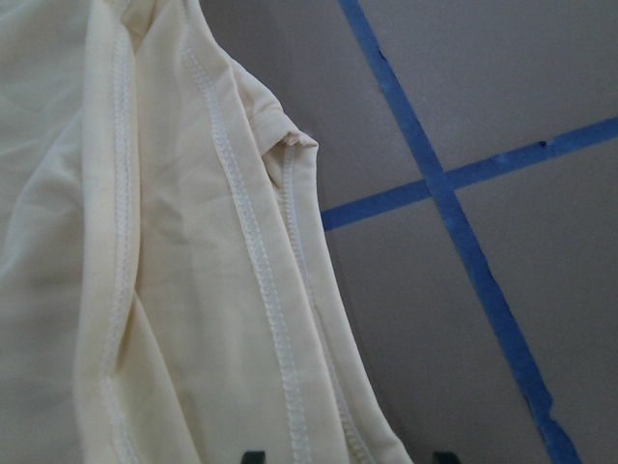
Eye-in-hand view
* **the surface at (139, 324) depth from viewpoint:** 19.3 cm
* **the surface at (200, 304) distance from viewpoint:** 19.4 cm
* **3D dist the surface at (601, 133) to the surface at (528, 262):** 7.3 cm
